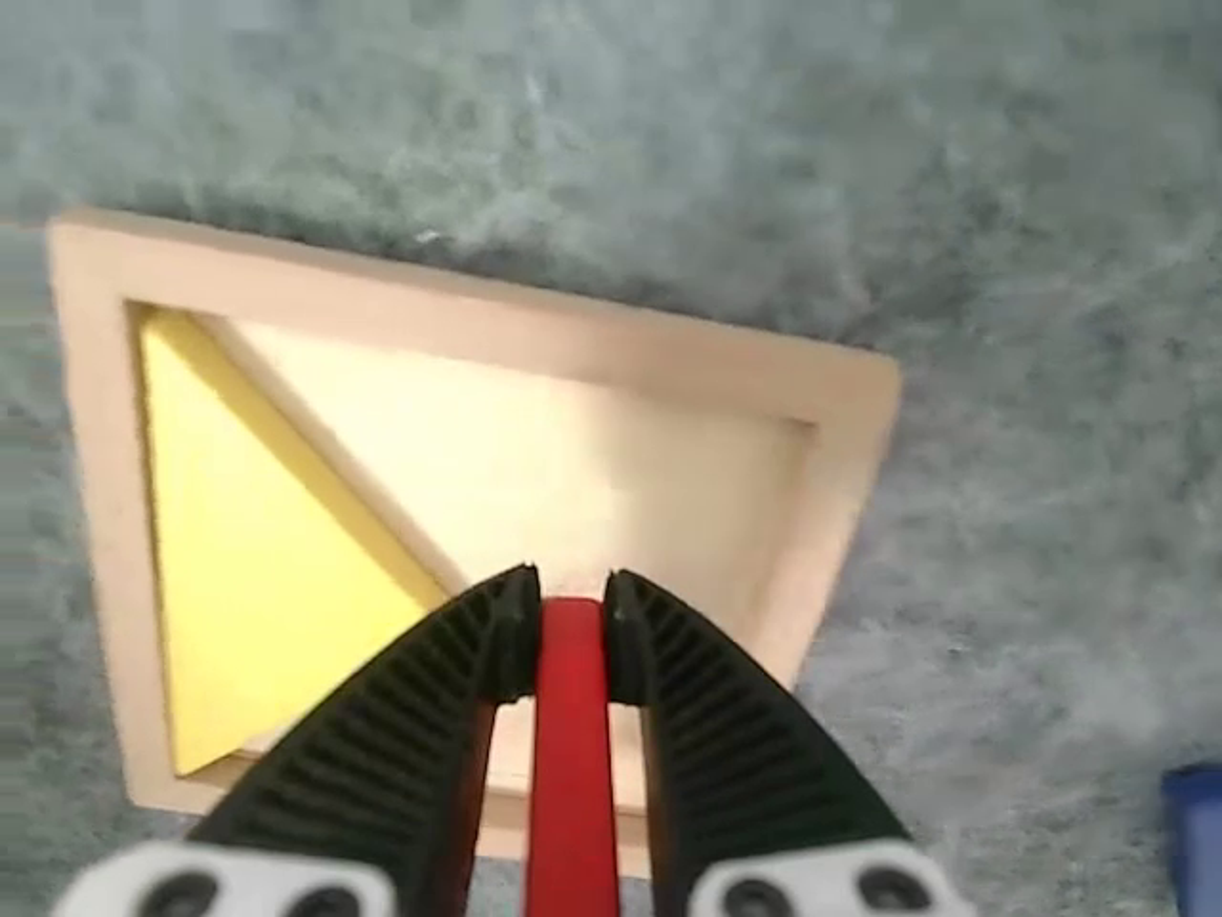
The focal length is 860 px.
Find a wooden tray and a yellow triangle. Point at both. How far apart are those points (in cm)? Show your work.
Wooden tray: at (854, 430), depth ~ 13.3 cm
Yellow triangle: at (251, 554), depth ~ 14.4 cm
Gap across the image ~ 10.0 cm
Depth gap = 14.4 - 13.3 = 1.1 cm
Distance = sqrt(gap across the image**2 + depth gap**2) = sqrt(10.0**2 + 1.1**2) = 10.1 cm
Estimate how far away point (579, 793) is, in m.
0.095
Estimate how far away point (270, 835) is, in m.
0.078
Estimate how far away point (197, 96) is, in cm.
12.0
